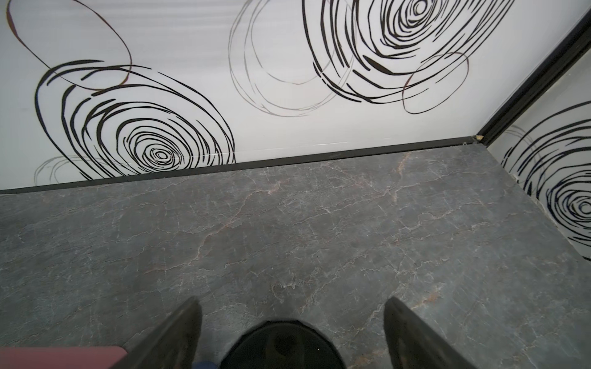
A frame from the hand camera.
Q: How close are the fingertips to the black thermos at pixel (281,348), distance-wise in m? A rough figure will do. Leave out the unit.
A: 0.02
